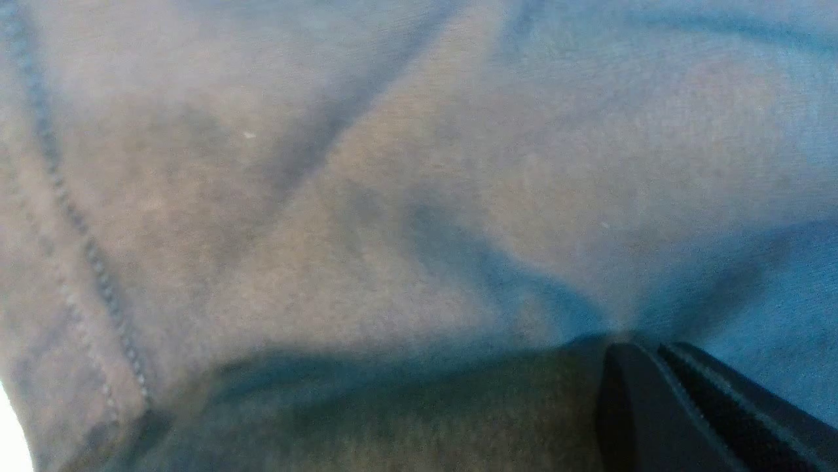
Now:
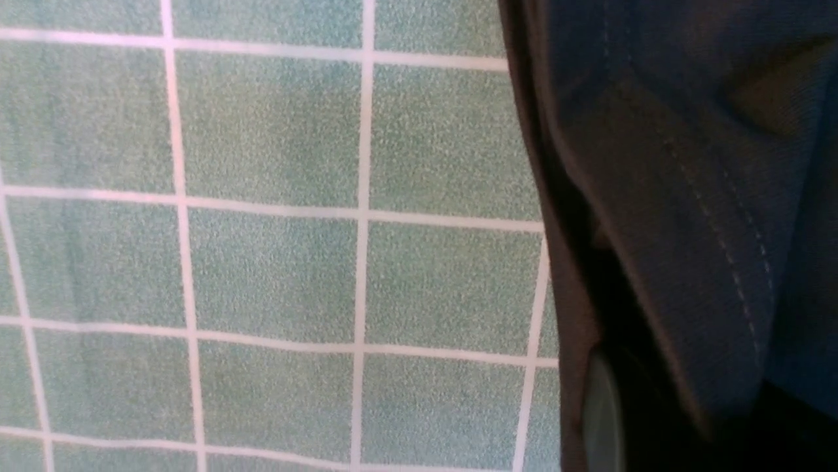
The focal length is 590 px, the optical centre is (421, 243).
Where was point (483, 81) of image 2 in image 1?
out of view
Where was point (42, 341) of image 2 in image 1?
out of view
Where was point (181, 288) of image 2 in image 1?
out of view
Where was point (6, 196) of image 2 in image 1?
out of view
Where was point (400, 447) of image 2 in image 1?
out of view
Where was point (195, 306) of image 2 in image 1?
out of view
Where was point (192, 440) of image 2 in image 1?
out of view
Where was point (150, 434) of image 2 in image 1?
out of view
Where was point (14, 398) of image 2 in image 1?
out of view
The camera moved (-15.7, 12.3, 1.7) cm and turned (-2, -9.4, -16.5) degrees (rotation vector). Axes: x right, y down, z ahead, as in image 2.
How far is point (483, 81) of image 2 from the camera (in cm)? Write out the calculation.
Same point in image 1: out of view, so can't triangulate
Estimated depth ≈ 13.8 cm
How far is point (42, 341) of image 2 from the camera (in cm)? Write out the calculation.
Same point in image 1: out of view, so can't triangulate
Estimated depth ≈ 17.1 cm
